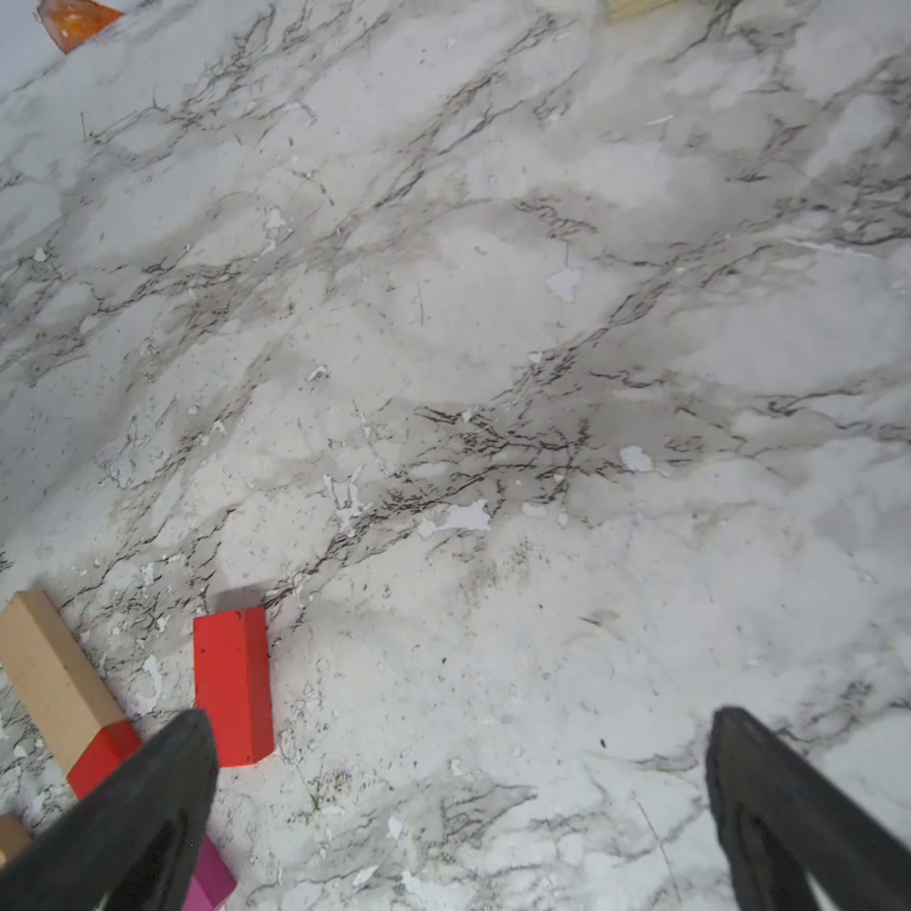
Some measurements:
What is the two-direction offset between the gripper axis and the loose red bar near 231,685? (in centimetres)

Aligning the claw with the loose red bar near 231,685 in the gripper's own frame takes 9.5 cm to the left and 9.7 cm down.

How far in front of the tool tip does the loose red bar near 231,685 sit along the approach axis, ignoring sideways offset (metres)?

0.094 m more.

